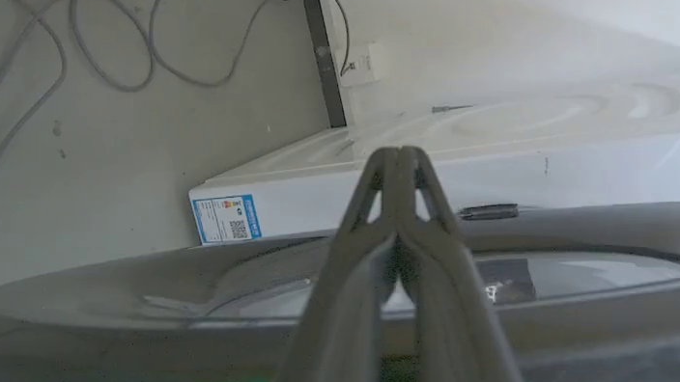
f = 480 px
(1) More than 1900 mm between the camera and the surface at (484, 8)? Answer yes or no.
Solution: no
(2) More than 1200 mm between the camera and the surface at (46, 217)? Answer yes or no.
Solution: no
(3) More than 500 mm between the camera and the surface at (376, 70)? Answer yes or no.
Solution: yes
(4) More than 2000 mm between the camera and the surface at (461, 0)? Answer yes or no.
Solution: no
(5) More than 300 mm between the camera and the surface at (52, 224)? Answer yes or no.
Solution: yes
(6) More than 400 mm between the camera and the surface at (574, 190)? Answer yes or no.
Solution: yes
